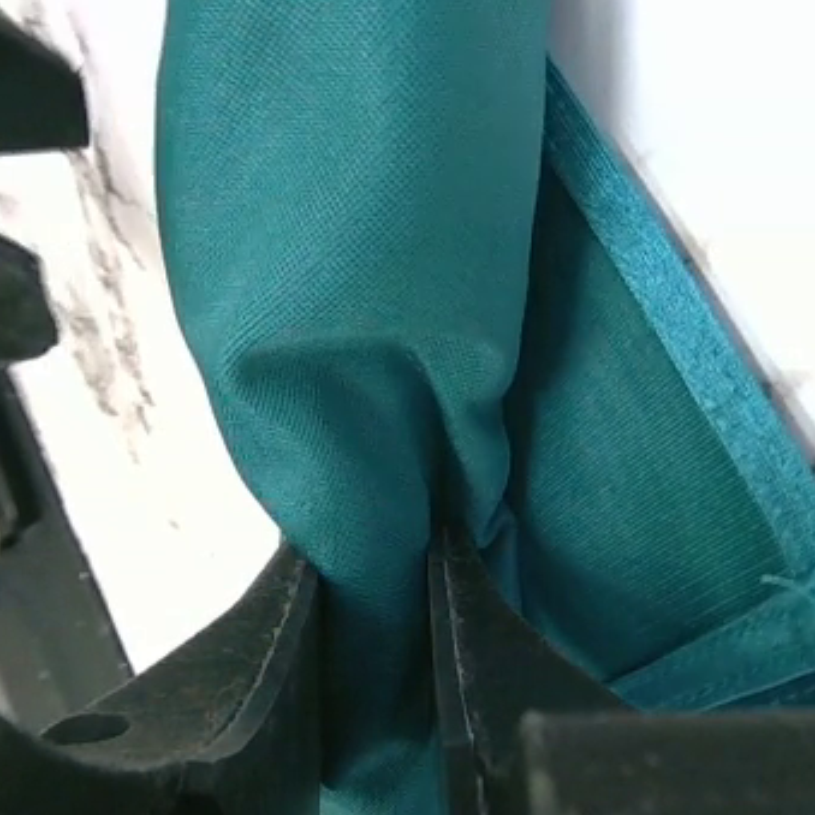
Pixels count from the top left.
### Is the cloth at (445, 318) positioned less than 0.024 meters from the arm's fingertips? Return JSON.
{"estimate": false}

